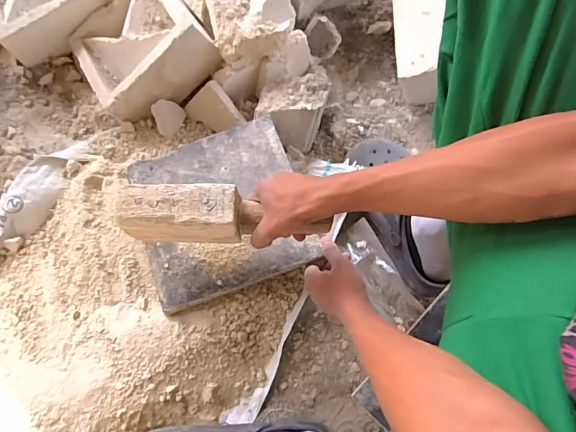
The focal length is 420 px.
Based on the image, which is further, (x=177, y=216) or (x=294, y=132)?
(x=294, y=132)

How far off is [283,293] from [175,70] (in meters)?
0.399

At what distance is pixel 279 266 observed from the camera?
591 millimetres

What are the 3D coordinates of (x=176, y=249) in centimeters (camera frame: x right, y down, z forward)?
(-16.4, 4.9, 60.1)

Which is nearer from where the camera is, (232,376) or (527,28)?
(527,28)

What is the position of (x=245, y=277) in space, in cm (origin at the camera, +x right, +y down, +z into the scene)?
(-6.1, 8.7, 58.7)

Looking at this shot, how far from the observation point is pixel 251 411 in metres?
0.589

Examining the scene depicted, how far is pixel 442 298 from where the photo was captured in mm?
538

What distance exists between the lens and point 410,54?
28.73 inches

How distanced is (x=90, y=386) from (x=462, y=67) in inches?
22.66

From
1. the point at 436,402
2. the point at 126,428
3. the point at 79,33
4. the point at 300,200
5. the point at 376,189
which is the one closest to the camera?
the point at 436,402

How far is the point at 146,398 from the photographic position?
0.542 meters

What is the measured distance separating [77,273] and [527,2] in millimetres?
614

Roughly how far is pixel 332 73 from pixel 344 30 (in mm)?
96

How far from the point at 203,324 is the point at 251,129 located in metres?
0.310

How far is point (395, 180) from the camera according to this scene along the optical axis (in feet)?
1.325

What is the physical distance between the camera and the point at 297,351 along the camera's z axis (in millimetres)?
628

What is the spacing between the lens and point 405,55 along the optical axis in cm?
73.1

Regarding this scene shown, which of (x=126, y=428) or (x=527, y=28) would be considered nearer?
(x=527, y=28)

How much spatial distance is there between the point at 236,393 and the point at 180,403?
3.13 inches

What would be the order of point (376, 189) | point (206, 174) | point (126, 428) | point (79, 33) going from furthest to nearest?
point (79, 33)
point (206, 174)
point (126, 428)
point (376, 189)

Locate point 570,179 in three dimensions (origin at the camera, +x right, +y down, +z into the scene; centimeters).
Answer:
(21.3, -2.7, 32.5)

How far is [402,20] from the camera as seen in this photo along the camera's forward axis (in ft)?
2.459
